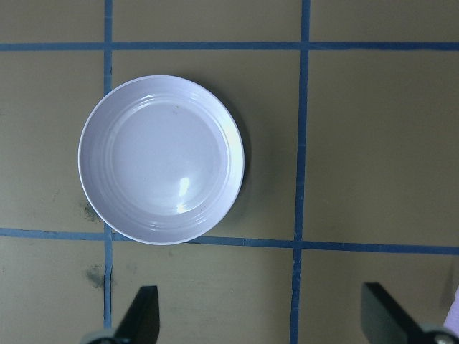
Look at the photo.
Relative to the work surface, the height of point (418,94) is 0.0 centimeters.
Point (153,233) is 1.6 centimeters above the work surface.
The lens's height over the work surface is 40.9 centimeters.
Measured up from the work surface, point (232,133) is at 1.6 centimeters.
